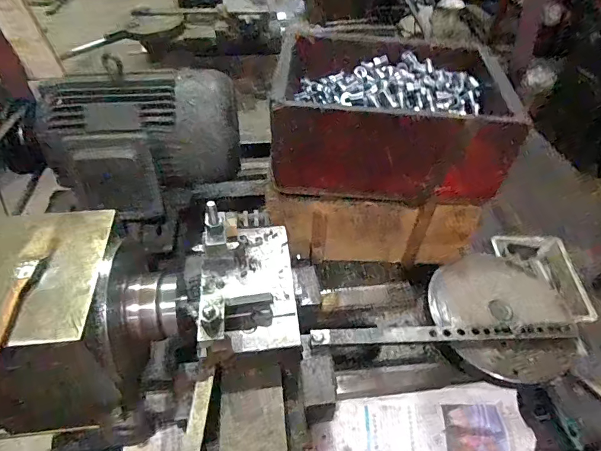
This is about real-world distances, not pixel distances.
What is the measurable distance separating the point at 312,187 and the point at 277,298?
0.220m

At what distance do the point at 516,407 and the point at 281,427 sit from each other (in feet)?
1.187

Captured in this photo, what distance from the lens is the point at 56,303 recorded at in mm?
369

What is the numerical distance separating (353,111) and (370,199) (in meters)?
0.156

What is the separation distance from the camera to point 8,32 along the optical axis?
751 millimetres

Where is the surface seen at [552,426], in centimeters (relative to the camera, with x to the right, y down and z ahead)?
(35.6, 28.4, 58.0)

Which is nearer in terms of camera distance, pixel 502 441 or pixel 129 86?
pixel 502 441

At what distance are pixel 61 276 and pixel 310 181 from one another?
1.203ft

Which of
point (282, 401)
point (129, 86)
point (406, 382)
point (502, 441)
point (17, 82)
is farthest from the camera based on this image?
point (17, 82)

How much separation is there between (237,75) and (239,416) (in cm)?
103.7

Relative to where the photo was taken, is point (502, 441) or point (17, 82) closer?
point (502, 441)

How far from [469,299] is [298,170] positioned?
306 millimetres

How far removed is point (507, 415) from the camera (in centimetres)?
57.0

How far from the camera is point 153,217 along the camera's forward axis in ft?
2.099

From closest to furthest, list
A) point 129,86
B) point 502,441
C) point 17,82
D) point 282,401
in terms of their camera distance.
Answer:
1. point 282,401
2. point 502,441
3. point 129,86
4. point 17,82

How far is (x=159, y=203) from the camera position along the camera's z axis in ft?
2.089

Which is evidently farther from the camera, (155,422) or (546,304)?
(546,304)

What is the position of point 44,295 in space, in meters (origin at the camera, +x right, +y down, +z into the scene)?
(-0.233, 0.064, 0.373)

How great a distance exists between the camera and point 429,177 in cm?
61.2

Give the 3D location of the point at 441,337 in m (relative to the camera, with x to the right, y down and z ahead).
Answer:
(0.173, 0.138, 0.503)

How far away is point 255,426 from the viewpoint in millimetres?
429

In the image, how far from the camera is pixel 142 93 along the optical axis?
0.647 meters

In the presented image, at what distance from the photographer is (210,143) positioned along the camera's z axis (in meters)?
0.650
